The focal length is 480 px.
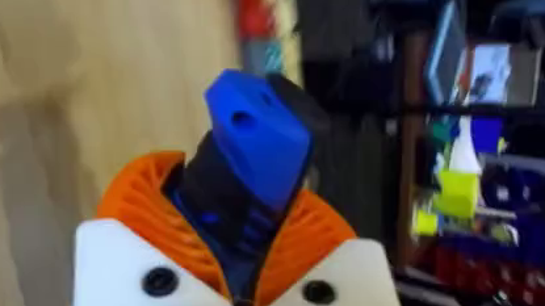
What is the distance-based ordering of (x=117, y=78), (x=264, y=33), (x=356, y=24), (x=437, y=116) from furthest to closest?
(x=356, y=24)
(x=437, y=116)
(x=264, y=33)
(x=117, y=78)

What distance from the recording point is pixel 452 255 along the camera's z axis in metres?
3.282

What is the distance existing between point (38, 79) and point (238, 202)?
177 mm

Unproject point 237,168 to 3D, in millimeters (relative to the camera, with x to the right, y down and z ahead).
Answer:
(-11, 5, 153)

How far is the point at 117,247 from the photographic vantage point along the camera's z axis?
163 millimetres

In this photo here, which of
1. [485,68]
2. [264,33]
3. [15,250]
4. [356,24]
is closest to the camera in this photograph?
[15,250]

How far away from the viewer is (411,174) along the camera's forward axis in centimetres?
132.6

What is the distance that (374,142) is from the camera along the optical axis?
10.257 ft

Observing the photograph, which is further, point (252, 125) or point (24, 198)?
point (24, 198)

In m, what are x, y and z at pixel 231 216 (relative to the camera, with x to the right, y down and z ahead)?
(-0.014, 0.021, 0.158)

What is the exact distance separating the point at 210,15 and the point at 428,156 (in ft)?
3.416

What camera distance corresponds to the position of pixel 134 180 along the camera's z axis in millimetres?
166

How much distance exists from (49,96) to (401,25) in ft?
9.725

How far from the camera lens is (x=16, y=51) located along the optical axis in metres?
0.256

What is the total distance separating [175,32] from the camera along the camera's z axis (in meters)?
0.362

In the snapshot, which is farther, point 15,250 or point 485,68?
point 485,68

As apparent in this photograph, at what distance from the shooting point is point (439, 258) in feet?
10.904

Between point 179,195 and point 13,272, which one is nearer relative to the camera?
point 179,195

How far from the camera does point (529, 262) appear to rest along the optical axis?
121.15 inches

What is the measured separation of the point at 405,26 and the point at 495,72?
4.284 ft

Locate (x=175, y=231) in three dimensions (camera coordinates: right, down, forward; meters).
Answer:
(-0.035, 0.028, 0.170)

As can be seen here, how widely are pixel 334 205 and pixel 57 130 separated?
2.473 m

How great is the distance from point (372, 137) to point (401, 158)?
1.768 m
